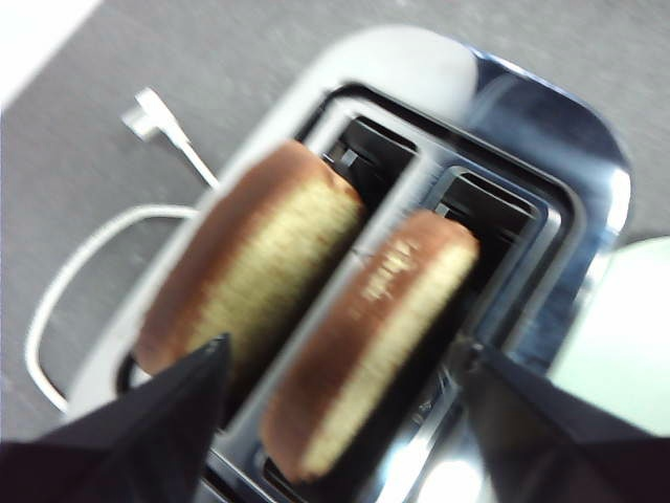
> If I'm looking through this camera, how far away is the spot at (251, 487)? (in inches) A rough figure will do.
7
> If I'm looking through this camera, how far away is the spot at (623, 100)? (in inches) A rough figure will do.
15
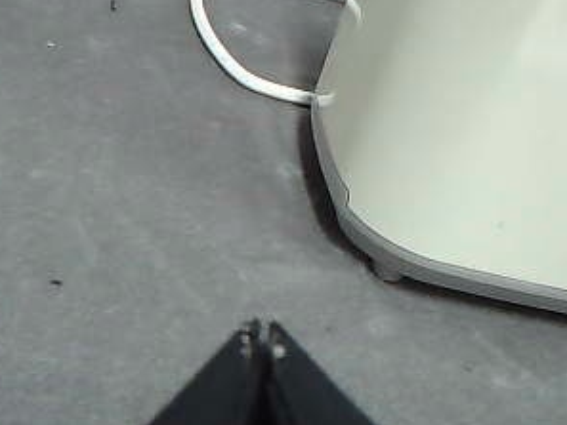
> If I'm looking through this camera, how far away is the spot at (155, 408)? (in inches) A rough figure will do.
11
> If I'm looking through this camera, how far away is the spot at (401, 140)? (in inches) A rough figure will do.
13
